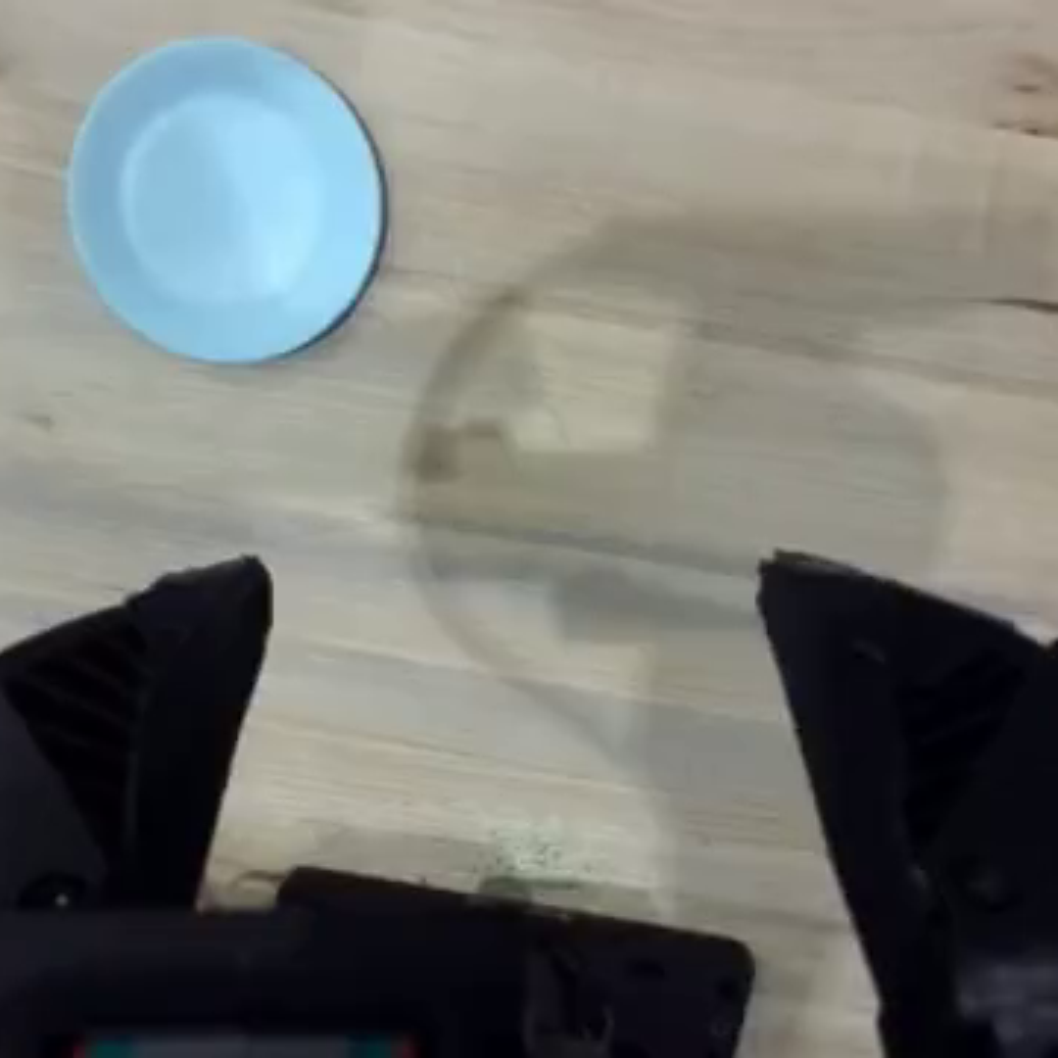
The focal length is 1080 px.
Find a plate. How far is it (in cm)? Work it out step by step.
Position in the image: (224, 201)
Edge pixels: (66, 199), (386, 199)
Size in the image = 386 - 66 = 320 px
Real size: about 11.8 cm
Distance = focal length * real size / size in the image = 1080 * 11.8 / 320 = 39.8 cm
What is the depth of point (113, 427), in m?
0.418
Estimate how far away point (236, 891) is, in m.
0.457
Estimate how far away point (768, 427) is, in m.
0.410
